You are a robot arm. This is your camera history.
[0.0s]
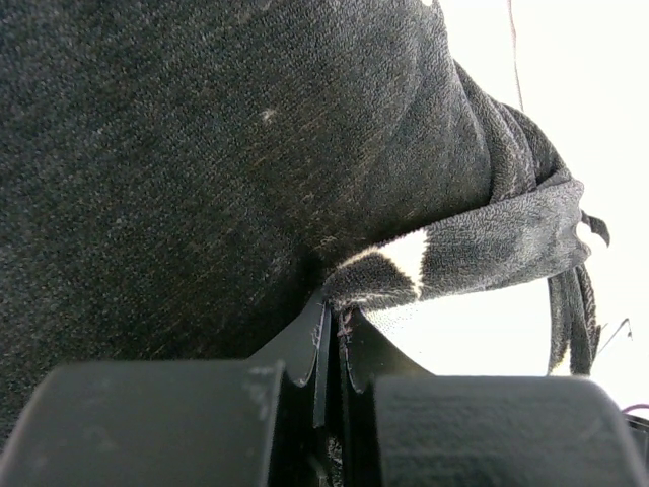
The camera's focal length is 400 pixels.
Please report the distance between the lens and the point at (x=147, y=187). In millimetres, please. 93mm
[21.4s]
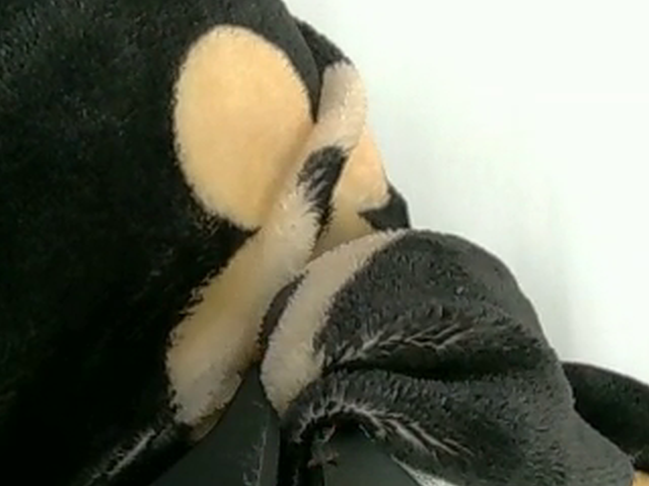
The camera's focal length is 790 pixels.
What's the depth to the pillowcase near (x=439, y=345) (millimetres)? 132mm
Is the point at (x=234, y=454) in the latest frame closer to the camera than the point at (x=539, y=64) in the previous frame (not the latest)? yes
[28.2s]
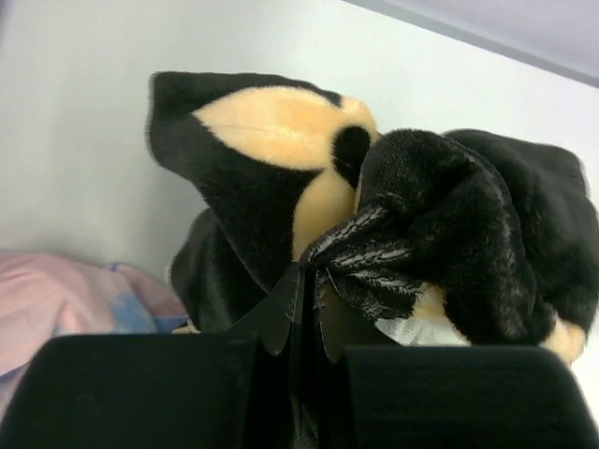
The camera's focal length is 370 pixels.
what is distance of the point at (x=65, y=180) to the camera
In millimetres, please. 386mm
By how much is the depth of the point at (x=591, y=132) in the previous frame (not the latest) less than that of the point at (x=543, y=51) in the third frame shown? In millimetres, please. 134mm
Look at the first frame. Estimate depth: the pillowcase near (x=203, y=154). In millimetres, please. 99mm
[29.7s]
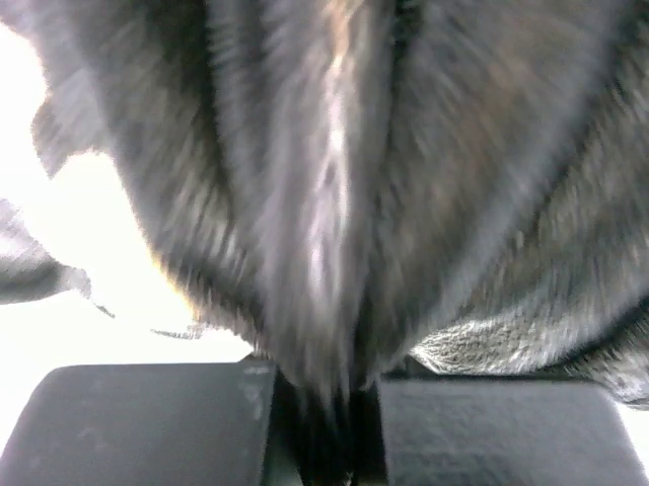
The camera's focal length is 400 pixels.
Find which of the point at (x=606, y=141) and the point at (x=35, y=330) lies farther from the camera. the point at (x=35, y=330)
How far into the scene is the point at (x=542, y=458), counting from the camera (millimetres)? 29mm
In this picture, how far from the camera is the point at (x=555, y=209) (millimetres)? 90mm
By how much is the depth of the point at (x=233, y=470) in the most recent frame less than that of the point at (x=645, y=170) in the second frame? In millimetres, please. 466mm
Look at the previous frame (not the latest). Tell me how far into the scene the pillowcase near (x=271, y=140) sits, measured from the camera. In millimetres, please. 161mm
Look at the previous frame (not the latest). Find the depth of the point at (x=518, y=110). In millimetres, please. 589mm
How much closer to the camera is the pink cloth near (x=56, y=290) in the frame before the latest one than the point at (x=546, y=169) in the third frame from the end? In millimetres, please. 135mm
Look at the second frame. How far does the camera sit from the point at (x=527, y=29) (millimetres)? 459mm
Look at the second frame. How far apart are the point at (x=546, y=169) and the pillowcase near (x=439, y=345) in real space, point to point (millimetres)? 341mm
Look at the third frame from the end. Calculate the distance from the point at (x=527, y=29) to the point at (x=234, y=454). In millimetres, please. 410mm
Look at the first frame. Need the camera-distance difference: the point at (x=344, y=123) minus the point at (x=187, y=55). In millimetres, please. 32mm
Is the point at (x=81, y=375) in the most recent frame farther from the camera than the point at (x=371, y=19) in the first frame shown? no
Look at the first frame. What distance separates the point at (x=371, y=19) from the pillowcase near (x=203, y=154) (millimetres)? 73mm
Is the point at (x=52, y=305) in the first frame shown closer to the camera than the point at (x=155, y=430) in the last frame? no
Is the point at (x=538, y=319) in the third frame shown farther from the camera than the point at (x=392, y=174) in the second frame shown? no
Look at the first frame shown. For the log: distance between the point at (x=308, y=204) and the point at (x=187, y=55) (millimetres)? 52mm
